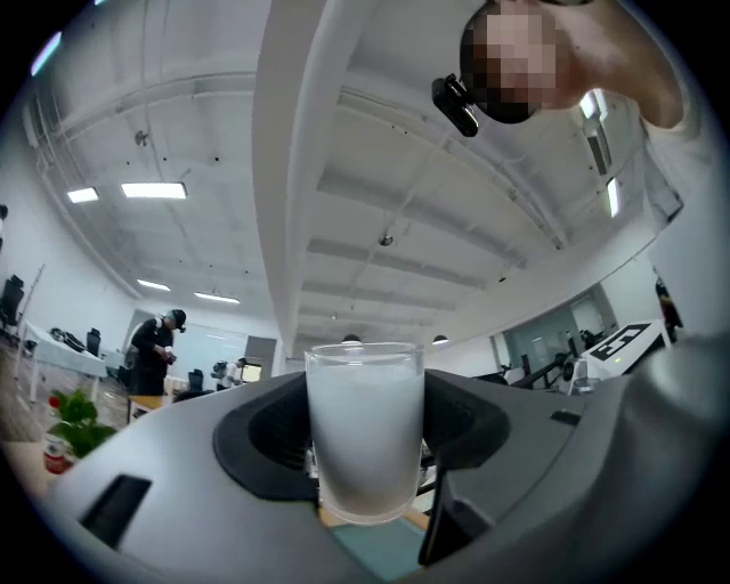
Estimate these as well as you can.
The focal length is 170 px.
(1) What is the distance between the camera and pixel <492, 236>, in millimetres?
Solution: 3346 mm
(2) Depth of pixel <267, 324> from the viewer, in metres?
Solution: 5.253 m
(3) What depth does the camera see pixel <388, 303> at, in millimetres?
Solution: 5671 mm
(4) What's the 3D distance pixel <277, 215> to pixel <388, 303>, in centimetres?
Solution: 494.2 cm
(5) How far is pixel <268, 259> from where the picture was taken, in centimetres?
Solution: 141.7 cm
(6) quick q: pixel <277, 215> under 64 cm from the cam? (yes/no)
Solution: no
